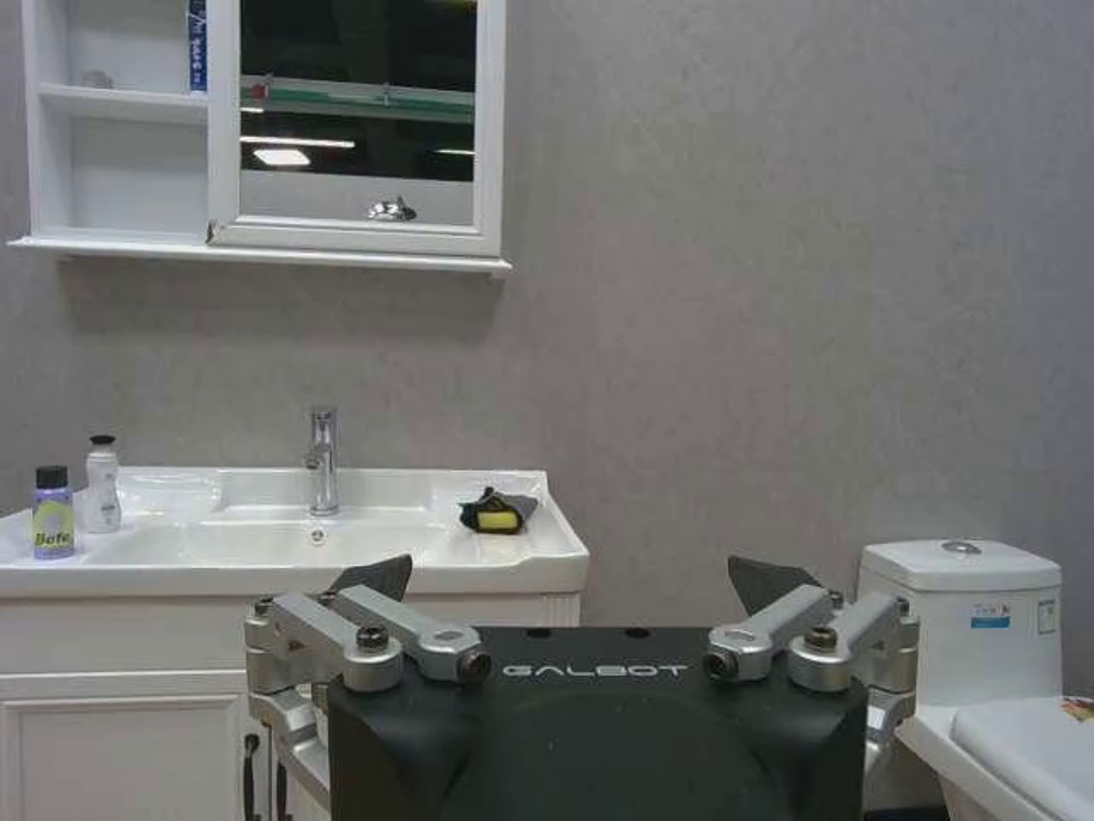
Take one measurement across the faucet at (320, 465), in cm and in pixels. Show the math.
Physical size ≈ 19.0 cm
Edges: (319, 407), (322, 515)
Size in the image = √((322 - 319)² + (515 - 407)²) = 108 px
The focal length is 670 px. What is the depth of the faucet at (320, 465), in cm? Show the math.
Depth = focal length · physical size / size in the image = 670 · 19.0 / 108 = 117.9 cm
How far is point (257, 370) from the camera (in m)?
1.198
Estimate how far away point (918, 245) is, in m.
1.317
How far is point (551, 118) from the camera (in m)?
1.218
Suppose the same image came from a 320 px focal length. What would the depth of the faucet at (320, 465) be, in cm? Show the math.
Depth = focal length · physical size / size in the image = 320 · 19.0 / 108 = 56.3 cm
